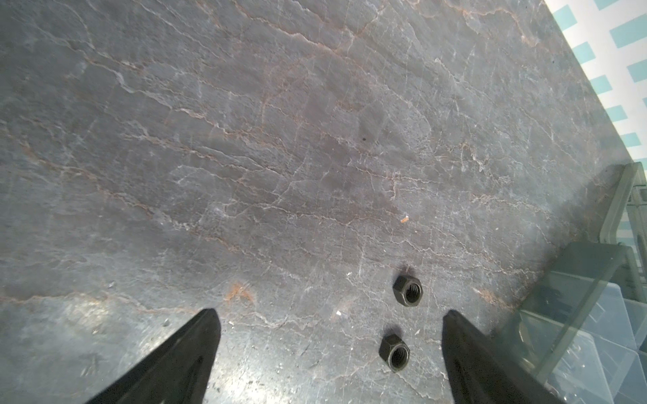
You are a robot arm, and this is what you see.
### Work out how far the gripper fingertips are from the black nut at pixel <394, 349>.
11.1 cm in a straight line.

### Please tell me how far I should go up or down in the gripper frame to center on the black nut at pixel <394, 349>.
Go 8.9 cm down.

